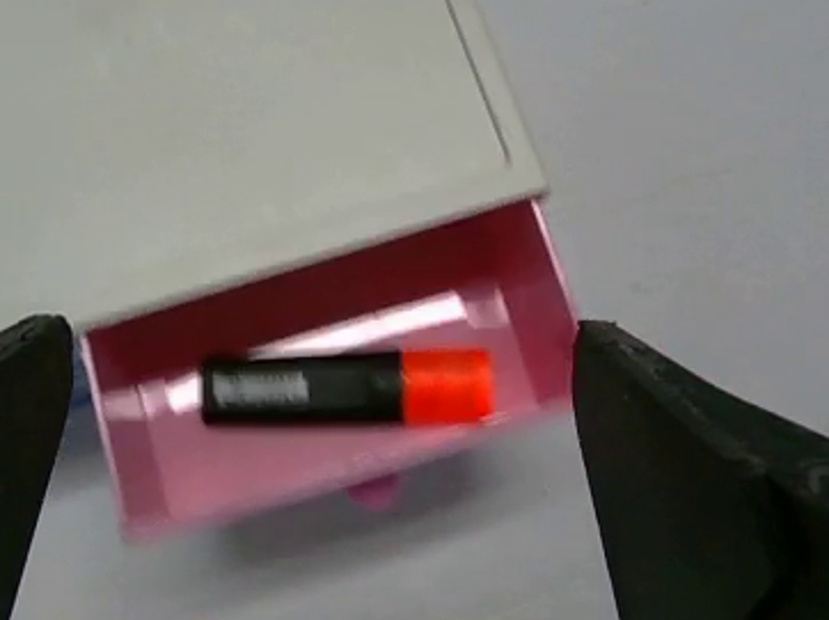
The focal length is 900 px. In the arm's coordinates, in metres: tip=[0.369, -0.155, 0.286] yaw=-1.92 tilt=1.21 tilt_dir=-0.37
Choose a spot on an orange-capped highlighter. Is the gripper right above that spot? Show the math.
Orange-capped highlighter: at (379, 387)
Where the gripper would land: (305, 446)
Offset right in the image ≈ 0.026 m
Offset up in the image ≈ 0.020 m
Image right, in the arm's axes = (cos(yaw), sin(yaw)) = (cos(-1.92), sin(-1.92)) = (-0.342, -0.940)
Image up, in the arm's axes = (-sin(yaw), cos(yaw)) = (0.940, -0.342)
Move = offset right * image right + offset up * image up = 0.026 * (-0.342, -0.940) + 0.020 * (0.940, -0.342) = (0.010, -0.031) m
Goal = tip + move = (0.369, -0.155) + (0.010, -0.031) = (0.379, -0.186) m
Length of the move = sqrt(0.010^2 + (-0.031)^2) = 0.033 m
Lined up (within 0.02 m)? 0.033 >= 0.02, so no
